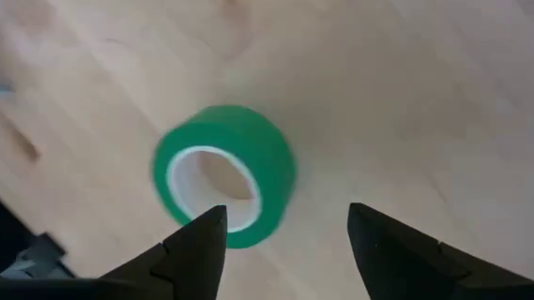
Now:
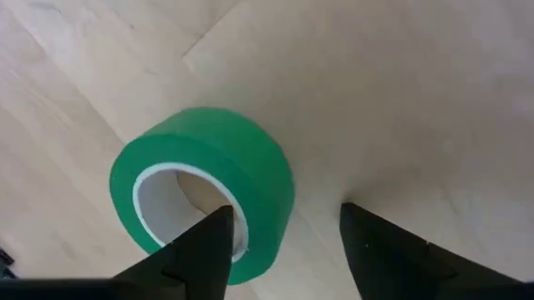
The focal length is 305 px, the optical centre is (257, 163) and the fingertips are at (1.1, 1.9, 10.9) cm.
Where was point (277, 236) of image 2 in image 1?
[282, 205]
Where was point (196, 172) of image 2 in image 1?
[220, 153]
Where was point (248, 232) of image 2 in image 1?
[261, 203]
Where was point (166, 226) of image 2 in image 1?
[199, 201]
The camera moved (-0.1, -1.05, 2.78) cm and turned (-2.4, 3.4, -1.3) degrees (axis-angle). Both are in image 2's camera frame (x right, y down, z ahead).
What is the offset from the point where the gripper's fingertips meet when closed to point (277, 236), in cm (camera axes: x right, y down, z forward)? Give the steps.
Same point in image 1: (282, 205)
Lens distortion: small
With the camera's turn undone = (282, 205) rotated by (2.4, -3.4, 1.3) degrees = (263, 192)
Disparity in y = 192 - 236 = -44 px
Pixels from centre = 192 - 163 = 29 px
Depth = (focal length · move down - pixels from centre · move ahead) / disparity = (305 · (-1.05) - 29 · 2.78) / (-44) = (-320.25 - 80.62) / (-44) = -400.87 / (-44) = 9.1 cm
Right of the camera = (x - centre x) · depth / focal length = (277 - 257) · 9.1 / 305 = 0.6 cm
Down from the camera = (y - centre y) · depth / focal length = (236 - 163) · 9.1 / 305 = 2.2 cm
Offset = (right, down, depth) - fingertips = (0.6, 2.2, 9.1) - (1.1, 1.9, 10.9) = (-0.5, 0.3, -1.8) cm
Between the fingers? yes
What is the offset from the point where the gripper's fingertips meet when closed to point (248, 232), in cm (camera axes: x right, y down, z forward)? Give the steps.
Same point in image 1: (261, 203)
Lens distortion: small
With the camera's turn undone = (261, 203) rotated by (2.4, -3.4, 1.3) degrees = (242, 190)
Disparity in y = 190 - 232 = -42 px
Pixels from centre = 190 - 163 = 27 px
Depth = (focal length · move down - pixels from centre · move ahead) / disparity = (305 · (-1.05) - 27 · 2.78) / (-42) = (-320.25 - 75.06) / (-42) = -395.31 / (-42) = 9.4 cm
Right of the camera = (x - centre x) · depth / focal length = (248 - 257) · 9.4 / 305 = -0.3 cm
Down from the camera = (y - centre y) · depth / focal length = (232 - 163) · 9.4 / 305 = 2.1 cm
Offset = (right, down, depth) - fingertips = (-0.3, 2.1, 9.4) - (1.1, 1.9, 10.9) = (-1.4, 0.2, -1.5) cm
Between the fingers? yes
